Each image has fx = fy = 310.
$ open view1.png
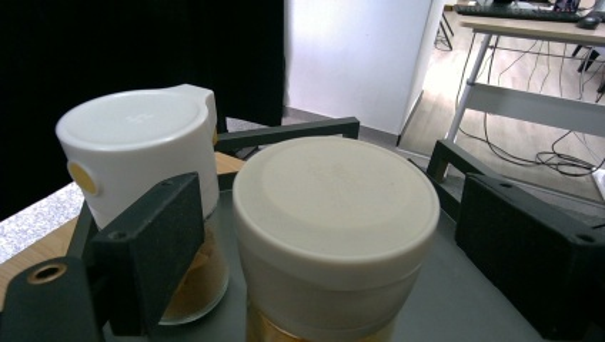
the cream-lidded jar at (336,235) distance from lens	5.7 cm.
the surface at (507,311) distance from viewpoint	17.8 cm.
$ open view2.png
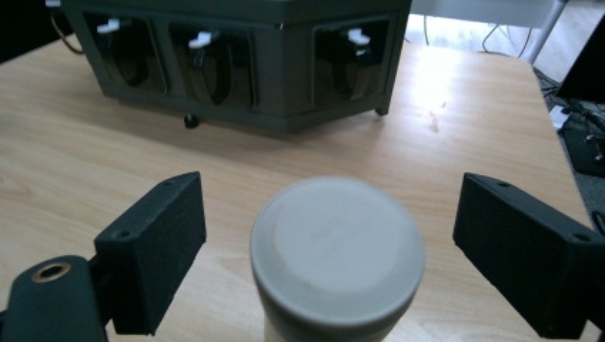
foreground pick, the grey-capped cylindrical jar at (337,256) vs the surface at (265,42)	The grey-capped cylindrical jar at (337,256).
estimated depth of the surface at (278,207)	9.8 cm.
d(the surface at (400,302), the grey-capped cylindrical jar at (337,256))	1.9 cm.
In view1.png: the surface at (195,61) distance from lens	133.5 cm.
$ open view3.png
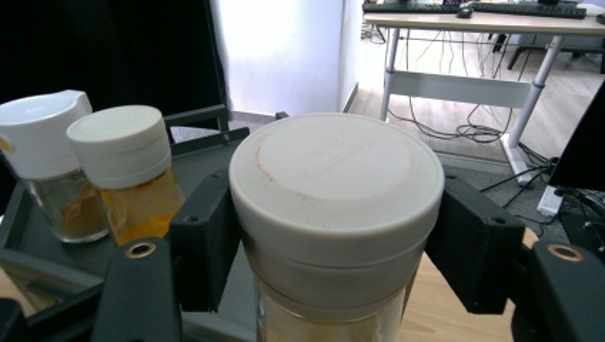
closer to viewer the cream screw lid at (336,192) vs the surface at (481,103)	The cream screw lid at (336,192).
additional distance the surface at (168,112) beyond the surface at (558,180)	24.0 cm.
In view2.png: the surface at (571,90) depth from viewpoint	123.6 cm.
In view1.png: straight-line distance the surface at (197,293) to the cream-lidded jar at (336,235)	12.1 cm.
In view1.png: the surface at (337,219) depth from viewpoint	6.1 cm.
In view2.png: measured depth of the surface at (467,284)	21.4 cm.
